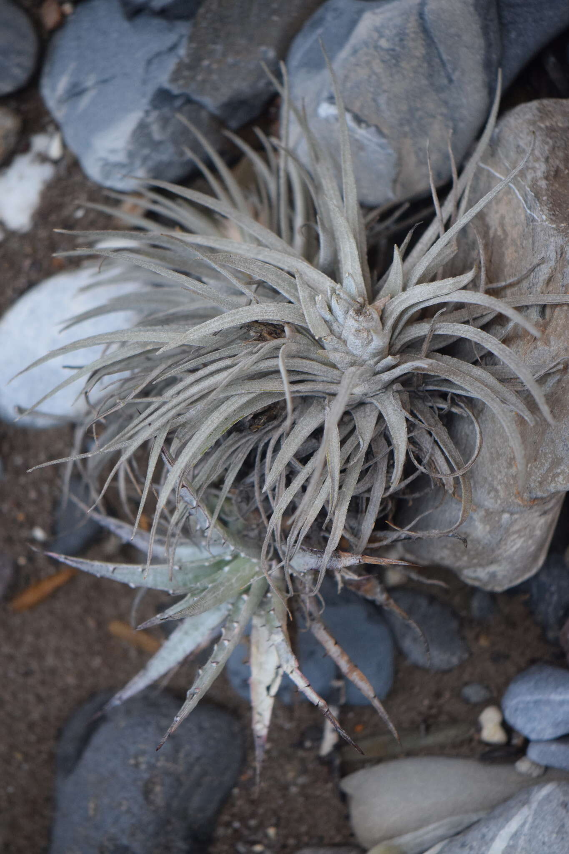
**Question:** How wide does the blue-gray rock located at (321, 668) measure?
**Answer:** Somewhere near 0.075 metres.

**Question:** Which object lies further away from the lens, the blue-gray rock located at (321, 668) or the green-tinged leaf located at (263, 679)?
**Answer:** The blue-gray rock is further away.

**Question:** How wide should I open the fingers to get around the green-tinged leaf located at (263, 679)?
**Answer:** Close to 0.011 metres.

